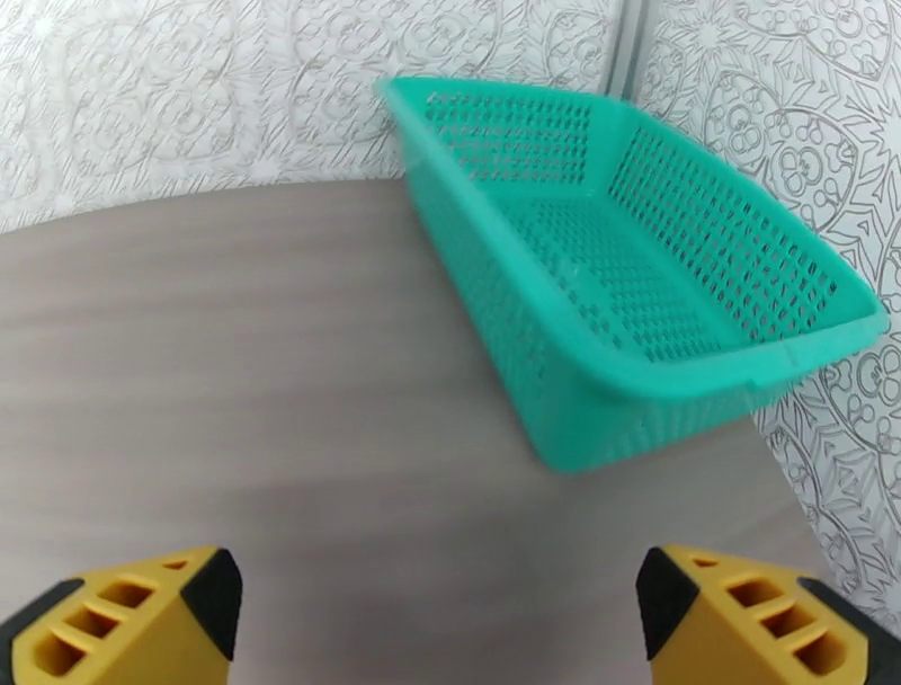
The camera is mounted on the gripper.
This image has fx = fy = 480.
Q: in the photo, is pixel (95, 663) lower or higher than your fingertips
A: lower
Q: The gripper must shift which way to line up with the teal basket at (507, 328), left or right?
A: right
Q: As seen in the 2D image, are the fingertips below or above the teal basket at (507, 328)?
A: below
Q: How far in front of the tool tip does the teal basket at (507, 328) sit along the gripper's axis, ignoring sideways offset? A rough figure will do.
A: 14 cm
